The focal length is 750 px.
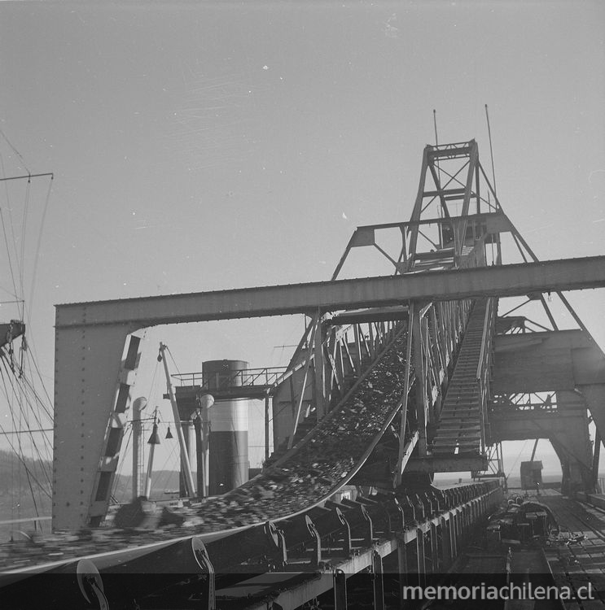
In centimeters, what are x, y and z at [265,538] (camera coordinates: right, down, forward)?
(-37, 237, 758)

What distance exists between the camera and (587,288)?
46.1ft

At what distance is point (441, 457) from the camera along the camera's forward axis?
1513cm

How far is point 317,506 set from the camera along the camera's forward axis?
9.93 meters

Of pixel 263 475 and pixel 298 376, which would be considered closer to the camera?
pixel 263 475

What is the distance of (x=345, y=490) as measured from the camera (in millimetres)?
11930

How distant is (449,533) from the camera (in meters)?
15.9

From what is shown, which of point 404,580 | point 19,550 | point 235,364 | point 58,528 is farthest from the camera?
point 235,364

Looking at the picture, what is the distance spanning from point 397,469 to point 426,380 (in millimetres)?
3221

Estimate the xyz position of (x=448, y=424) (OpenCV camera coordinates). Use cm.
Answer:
(340, 280, 1745)

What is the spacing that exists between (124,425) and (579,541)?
1214cm

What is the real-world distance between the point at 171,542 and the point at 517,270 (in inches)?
406

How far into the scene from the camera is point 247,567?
7598mm

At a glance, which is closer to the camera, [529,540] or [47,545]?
[47,545]

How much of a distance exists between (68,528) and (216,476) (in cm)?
1965

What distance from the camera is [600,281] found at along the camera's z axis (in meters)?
13.8

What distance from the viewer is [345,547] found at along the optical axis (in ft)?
29.2

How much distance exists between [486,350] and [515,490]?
38.7 metres

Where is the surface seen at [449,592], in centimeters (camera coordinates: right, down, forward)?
(242, 474, 1230)

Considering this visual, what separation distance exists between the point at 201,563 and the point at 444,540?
1072cm

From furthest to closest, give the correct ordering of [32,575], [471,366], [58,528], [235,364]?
[235,364], [471,366], [58,528], [32,575]

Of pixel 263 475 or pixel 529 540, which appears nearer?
pixel 263 475

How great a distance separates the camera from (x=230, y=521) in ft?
28.3
